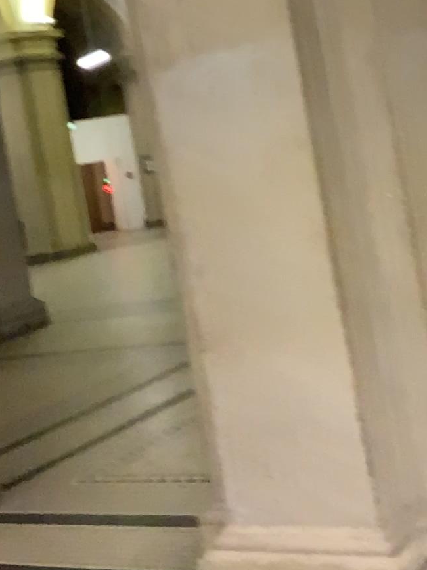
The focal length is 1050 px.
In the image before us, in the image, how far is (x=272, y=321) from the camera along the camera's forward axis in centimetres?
323

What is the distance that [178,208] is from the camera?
3492 mm

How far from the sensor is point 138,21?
11.0ft

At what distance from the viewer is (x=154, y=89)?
11.3 feet

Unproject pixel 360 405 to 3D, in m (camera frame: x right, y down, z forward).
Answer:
(0.44, 0.35, 3.16)

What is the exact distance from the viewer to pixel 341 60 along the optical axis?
123 inches

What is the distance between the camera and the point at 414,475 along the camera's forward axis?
319cm

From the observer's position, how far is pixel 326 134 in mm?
3161

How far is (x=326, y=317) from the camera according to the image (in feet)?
10.3

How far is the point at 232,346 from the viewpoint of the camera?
11.0 feet
